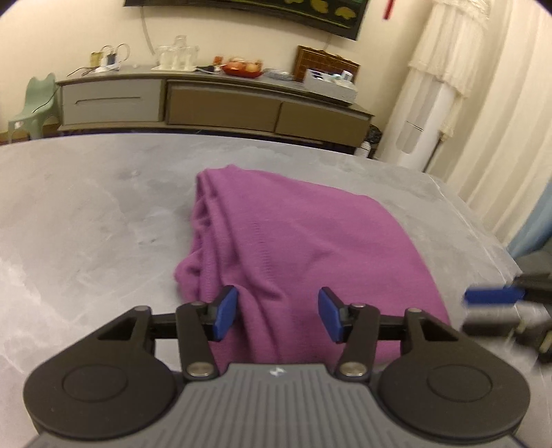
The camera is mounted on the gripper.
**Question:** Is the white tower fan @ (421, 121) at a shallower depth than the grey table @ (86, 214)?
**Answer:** no

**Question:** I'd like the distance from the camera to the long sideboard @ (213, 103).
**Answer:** 111.5 centimeters

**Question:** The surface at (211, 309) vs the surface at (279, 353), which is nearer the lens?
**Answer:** the surface at (211, 309)

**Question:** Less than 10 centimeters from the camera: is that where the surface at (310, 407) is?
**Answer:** yes

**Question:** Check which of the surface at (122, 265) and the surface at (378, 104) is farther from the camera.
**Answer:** the surface at (378, 104)

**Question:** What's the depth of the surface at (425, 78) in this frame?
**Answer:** 120.2 centimeters

